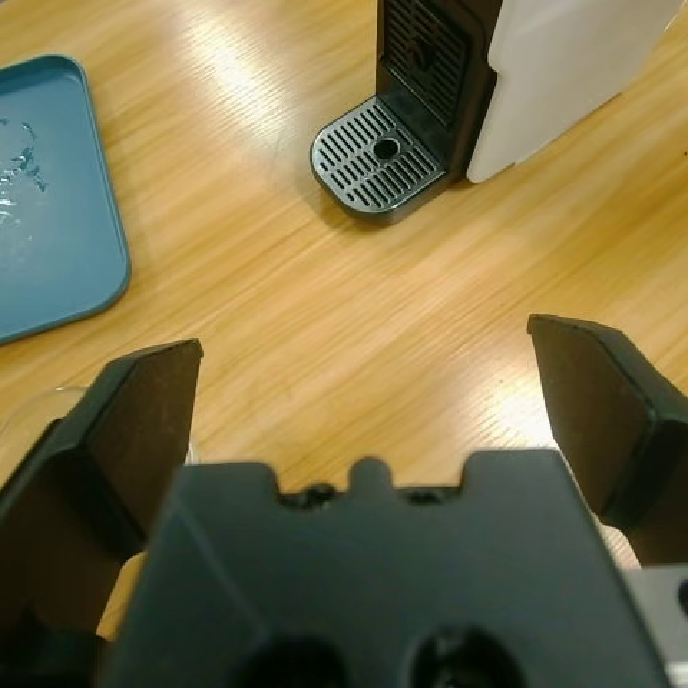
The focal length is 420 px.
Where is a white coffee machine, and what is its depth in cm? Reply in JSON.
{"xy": [483, 79], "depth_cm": 23.2}
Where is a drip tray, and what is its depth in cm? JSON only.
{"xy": [377, 171], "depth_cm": 30.1}
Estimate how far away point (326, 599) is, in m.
0.043
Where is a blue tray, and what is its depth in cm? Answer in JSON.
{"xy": [12, 250], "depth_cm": 30.8}
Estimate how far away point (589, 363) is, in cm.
9.1
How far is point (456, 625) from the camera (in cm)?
4.1
